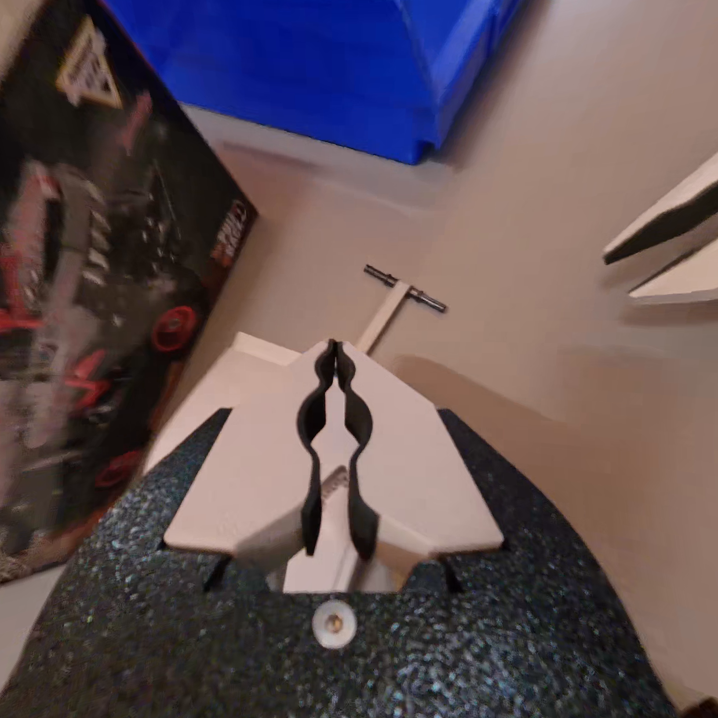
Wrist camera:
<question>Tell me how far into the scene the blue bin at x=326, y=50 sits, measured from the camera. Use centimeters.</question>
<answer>18.0 cm</answer>
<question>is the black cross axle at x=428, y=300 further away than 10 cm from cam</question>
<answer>yes</answer>
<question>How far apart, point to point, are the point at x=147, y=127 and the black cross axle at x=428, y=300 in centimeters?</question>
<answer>16.3 cm</answer>
